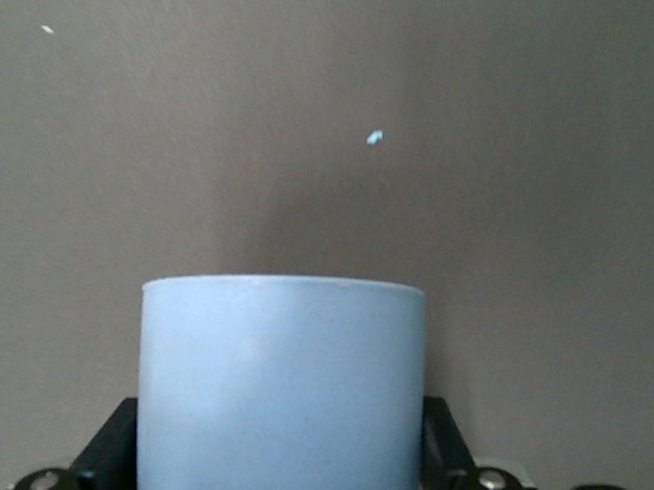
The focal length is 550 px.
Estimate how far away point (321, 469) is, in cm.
11.3
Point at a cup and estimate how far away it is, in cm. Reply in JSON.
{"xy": [281, 382], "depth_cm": 11.3}
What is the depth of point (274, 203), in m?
0.23
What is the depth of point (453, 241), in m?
0.23
